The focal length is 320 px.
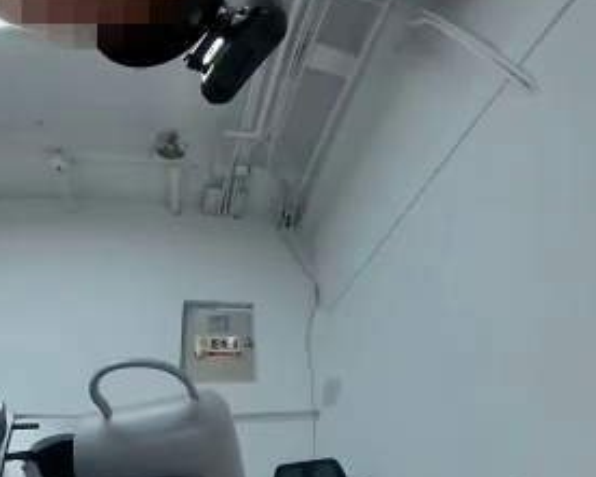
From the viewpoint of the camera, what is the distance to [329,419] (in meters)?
1.680

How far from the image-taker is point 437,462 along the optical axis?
931 mm

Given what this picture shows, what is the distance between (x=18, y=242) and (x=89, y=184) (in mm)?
619

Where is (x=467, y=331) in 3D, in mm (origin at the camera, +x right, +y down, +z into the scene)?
(571, 283, 986)

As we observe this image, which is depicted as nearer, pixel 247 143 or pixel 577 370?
pixel 577 370

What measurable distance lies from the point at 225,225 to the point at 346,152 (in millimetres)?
988

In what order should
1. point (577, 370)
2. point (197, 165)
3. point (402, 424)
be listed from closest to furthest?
point (577, 370)
point (402, 424)
point (197, 165)

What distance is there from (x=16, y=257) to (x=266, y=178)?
1.752 m

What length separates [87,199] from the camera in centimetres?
222.8

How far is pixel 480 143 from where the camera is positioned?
1084mm

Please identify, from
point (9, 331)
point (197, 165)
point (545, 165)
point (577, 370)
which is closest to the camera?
point (577, 370)

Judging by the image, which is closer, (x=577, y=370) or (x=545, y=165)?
(x=577, y=370)

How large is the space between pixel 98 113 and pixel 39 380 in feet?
5.408

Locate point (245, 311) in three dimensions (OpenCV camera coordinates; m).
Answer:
(-0.339, 0.454, 2.029)

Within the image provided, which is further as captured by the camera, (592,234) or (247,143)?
(247,143)

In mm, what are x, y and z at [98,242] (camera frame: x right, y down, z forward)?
(-1315, -35, 2036)

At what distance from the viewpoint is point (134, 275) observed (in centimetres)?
196.4

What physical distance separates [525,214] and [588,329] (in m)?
0.375

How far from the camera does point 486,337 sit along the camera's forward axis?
905 millimetres

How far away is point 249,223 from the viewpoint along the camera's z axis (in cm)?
250.2

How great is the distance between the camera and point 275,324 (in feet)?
6.676

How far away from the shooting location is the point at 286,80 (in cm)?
189.2

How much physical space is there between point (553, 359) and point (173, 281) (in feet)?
6.512
